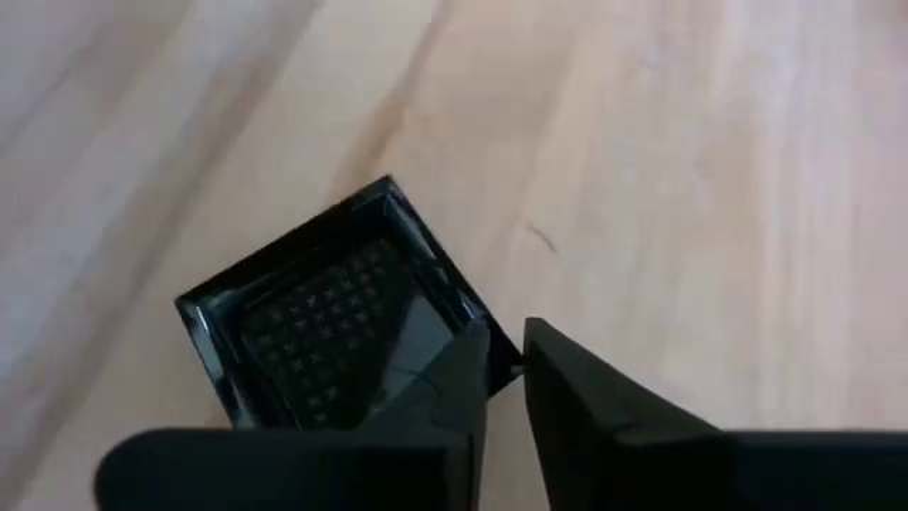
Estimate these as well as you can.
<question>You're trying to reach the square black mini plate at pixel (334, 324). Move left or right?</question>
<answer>Confirmed: left.</answer>
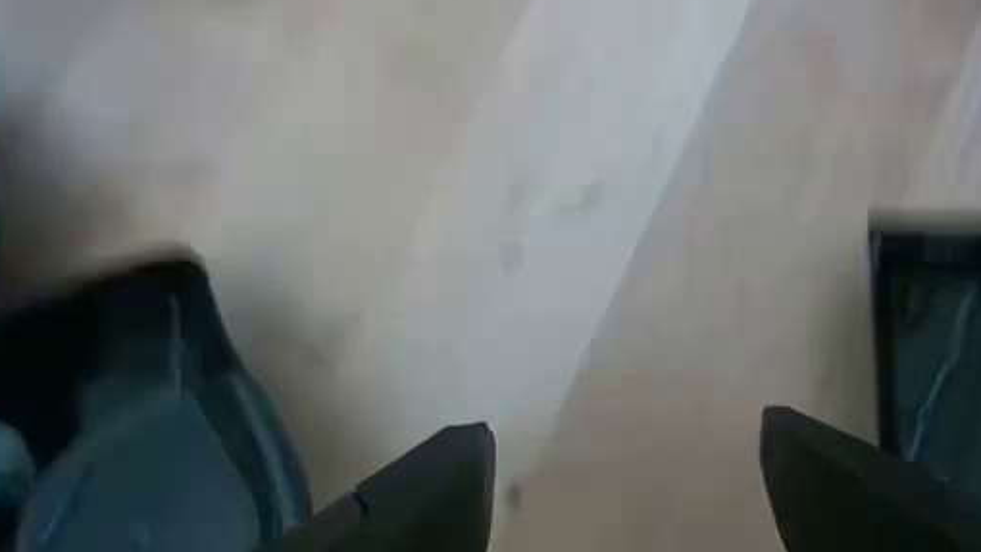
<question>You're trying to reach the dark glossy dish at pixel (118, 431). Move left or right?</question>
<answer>Confirmed: left.</answer>
